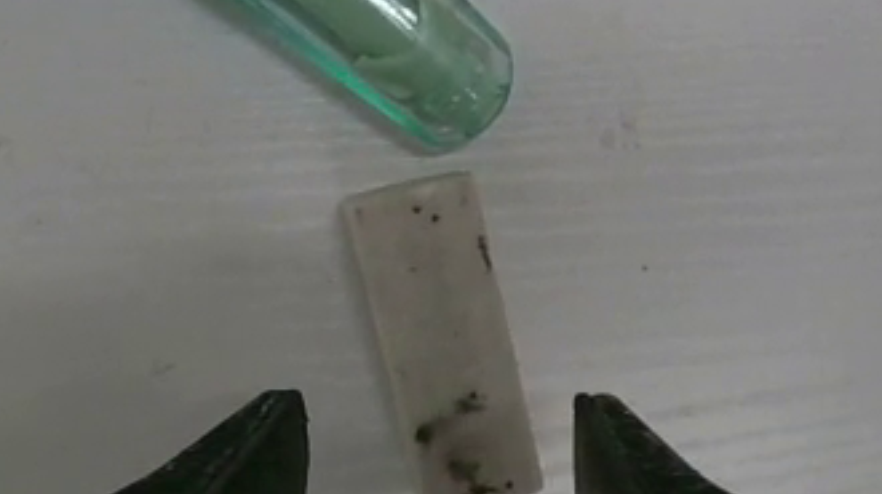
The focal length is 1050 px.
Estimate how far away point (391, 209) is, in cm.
16.2
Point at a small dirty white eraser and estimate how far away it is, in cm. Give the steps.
Location: (445, 345)
Edges: (380, 362), (509, 327)
Apparent size = √((509 - 380)² + (362 - 327)²) = 134 px
Physical size ≈ 2.1 cm
Depth = focal length × physical size / apparent size = 1050 × 2.1 / 134 = 16.5 cm
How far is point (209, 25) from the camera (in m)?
0.159
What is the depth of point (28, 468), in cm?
16.6
